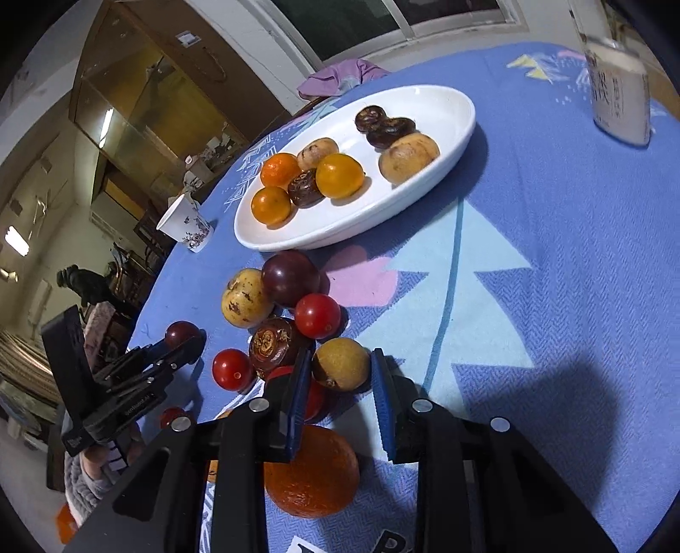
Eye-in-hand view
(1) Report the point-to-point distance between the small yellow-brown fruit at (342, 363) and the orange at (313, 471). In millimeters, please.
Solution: approximately 51 millimetres
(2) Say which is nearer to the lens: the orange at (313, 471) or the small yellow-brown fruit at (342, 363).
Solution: the orange
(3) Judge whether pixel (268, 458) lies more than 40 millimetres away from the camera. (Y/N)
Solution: Y
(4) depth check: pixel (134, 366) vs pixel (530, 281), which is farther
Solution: pixel (134, 366)
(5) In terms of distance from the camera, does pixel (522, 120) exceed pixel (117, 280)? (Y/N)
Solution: N
